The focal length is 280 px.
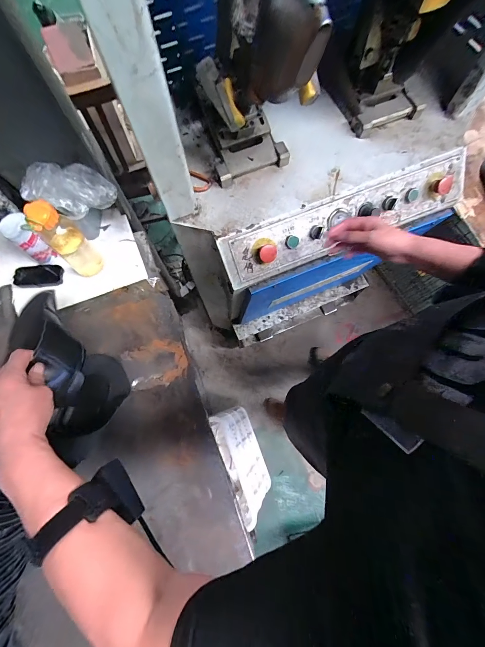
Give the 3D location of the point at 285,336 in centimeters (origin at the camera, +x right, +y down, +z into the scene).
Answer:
(22.6, 6.8, 147.8)

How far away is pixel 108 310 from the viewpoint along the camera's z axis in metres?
0.709

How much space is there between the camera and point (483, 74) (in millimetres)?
615

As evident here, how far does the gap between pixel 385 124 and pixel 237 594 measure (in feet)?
3.024

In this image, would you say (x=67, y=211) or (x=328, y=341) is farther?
(x=328, y=341)

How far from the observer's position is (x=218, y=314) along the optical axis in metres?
1.309

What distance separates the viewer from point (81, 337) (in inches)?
26.70

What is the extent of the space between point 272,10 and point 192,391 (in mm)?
648

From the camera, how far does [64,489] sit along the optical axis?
0.277 m

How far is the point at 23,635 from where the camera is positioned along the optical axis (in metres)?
0.539

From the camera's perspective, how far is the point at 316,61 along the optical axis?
1.134ft

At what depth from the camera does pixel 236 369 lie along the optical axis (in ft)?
4.678

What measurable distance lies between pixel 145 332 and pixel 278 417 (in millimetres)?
871

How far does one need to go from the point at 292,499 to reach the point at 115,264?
1.202 metres

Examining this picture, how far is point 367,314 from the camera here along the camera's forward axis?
58.85 inches

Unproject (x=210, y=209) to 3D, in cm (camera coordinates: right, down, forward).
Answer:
(-7.1, -25.7, 64.1)

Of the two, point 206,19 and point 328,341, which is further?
point 328,341

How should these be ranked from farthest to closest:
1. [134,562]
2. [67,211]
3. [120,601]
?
[67,211], [134,562], [120,601]

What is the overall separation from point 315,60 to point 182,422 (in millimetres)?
674

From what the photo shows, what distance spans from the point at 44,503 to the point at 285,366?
126.6 centimetres

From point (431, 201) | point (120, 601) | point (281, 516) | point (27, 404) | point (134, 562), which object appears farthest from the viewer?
point (281, 516)

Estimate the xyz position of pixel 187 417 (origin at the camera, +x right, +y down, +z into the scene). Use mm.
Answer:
(-129, 219, 663)

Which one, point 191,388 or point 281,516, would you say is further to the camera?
point 281,516
